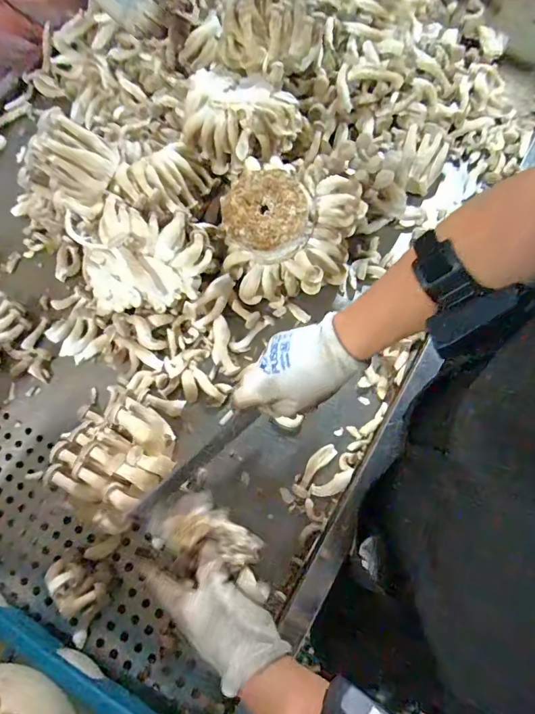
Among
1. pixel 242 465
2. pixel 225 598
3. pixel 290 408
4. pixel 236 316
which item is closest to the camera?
pixel 225 598

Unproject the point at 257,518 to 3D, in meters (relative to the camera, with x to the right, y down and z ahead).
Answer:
(-0.013, 0.196, 0.543)

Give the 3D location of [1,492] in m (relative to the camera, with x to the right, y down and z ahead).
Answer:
(-0.347, 0.176, 0.584)

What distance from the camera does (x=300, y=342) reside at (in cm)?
43.9

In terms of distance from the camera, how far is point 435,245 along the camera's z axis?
37.2 cm

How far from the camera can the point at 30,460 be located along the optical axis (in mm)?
599

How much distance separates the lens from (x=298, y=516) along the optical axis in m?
0.545

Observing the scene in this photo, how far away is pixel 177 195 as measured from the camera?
63.5cm

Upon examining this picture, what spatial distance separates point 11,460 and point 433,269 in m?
0.572

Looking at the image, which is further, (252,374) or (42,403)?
(42,403)

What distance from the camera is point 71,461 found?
497mm

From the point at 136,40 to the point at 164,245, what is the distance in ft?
1.643

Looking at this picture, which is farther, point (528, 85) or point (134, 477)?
point (528, 85)

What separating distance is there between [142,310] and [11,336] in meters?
0.190

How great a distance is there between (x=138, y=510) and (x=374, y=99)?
2.439 feet

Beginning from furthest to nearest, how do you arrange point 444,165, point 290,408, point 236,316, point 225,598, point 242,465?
1. point 444,165
2. point 236,316
3. point 242,465
4. point 290,408
5. point 225,598

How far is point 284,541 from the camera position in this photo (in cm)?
53.5

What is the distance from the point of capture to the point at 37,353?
632 mm

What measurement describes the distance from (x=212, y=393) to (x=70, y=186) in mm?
316

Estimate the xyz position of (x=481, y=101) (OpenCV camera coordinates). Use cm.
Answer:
(37.5, -44.6, 78.5)

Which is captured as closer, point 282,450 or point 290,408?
point 290,408

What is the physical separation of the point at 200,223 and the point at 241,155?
0.112 metres

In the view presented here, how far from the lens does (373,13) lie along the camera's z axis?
768mm
